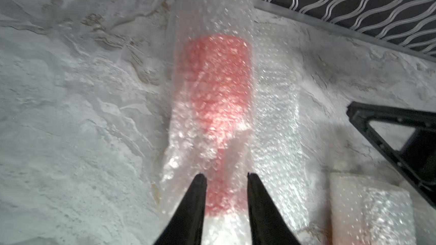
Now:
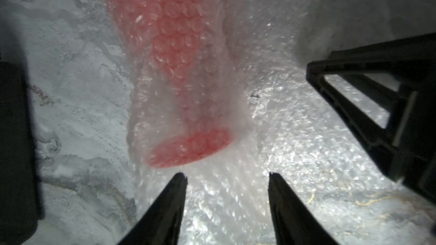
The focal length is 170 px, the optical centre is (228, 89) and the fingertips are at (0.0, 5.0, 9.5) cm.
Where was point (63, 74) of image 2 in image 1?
[14, 122]
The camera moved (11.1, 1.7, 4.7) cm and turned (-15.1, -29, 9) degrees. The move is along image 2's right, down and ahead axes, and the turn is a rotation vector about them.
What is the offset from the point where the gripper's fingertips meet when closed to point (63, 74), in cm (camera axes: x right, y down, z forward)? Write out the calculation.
Same point in image 1: (14, 122)
Lens distortion: small
Corrected for the turn = (14, 122) rotated by (15.1, 29, -9) degrees = (162, 89)
Parallax in x = 162 - 63 = 99 px
Pixels from centre = 162 - 228 = -66 px
Depth = (focal length * move right - pixels from centre * move ahead) / parallax = (170 * 11.1 - (-66) * 4.7) / 99 = (1887 - (-310.2)) / 99 = 2197.2 / 99 = 22.2 cm
Right of the camera ~ -21.5 cm
Down from the camera ~ -1.8 cm
From the fingertips = (right, down, depth) - fingertips = (-21.5, -1.8, 22.2) - (0.0, 5.0, 9.5) = (-21.5, -6.8, 12.7) cm
Between the fingers? no
